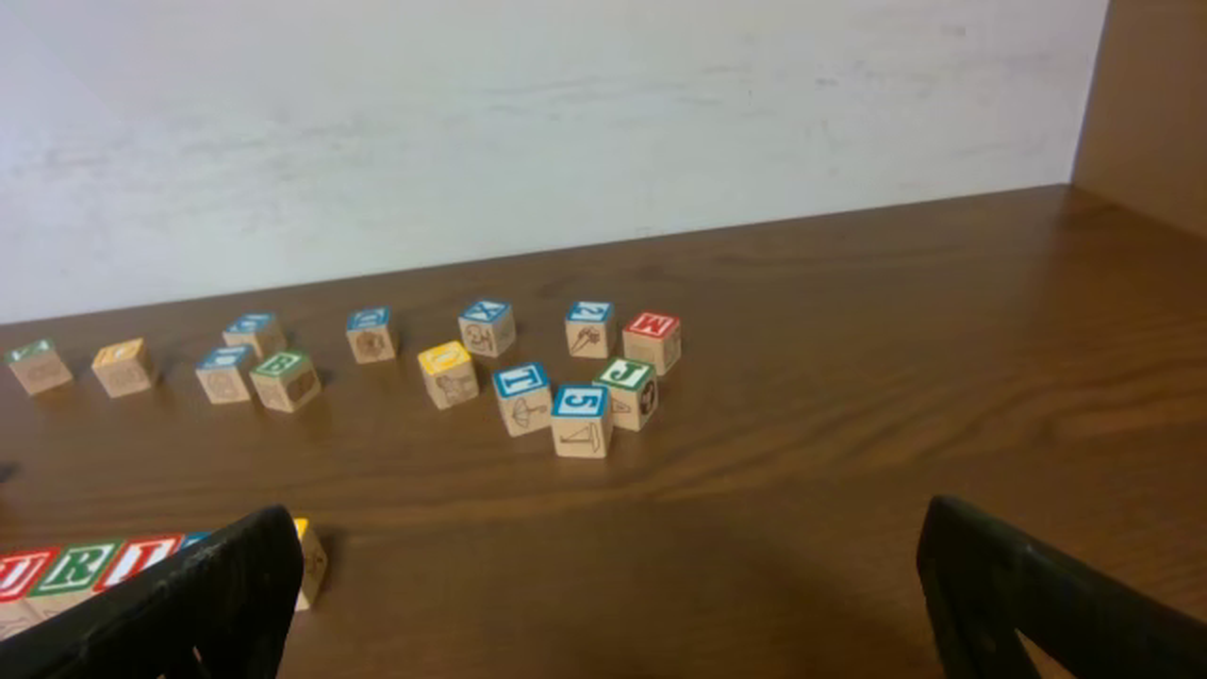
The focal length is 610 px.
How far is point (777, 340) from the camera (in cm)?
44.1
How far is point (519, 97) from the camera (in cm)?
54.5
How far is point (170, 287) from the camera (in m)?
0.600
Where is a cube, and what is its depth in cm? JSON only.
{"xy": [630, 376], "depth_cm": 36.9}
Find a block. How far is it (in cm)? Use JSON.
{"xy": [521, 383], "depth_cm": 37.2}
